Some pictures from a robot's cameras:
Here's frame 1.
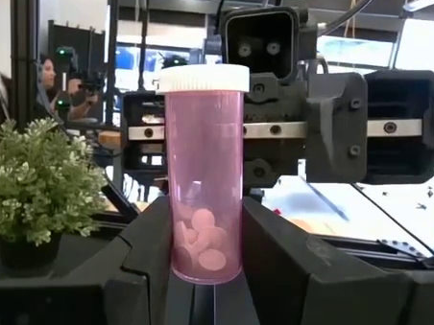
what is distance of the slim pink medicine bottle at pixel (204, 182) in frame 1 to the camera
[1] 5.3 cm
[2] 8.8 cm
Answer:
[2]
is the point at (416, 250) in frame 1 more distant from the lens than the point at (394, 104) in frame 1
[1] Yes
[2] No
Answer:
[1]
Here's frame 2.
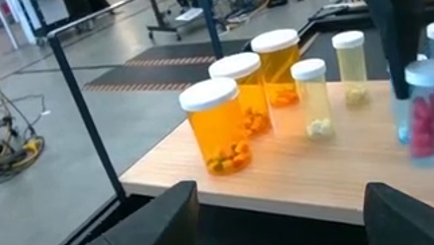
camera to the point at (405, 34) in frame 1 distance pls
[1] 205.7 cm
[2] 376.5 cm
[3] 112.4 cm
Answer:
[2]
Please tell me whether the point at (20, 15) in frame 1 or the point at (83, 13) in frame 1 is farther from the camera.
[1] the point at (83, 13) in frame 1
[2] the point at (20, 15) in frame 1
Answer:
[1]
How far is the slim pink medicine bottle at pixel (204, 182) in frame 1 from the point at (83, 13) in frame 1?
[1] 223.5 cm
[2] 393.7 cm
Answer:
[2]
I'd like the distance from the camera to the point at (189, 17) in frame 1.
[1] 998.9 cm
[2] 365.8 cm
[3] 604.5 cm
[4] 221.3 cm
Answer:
[2]
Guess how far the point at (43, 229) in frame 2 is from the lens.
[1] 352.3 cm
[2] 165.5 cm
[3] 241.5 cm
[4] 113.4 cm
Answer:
[2]
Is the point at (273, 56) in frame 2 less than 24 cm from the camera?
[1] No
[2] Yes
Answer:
[1]
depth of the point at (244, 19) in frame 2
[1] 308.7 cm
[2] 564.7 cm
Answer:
[1]
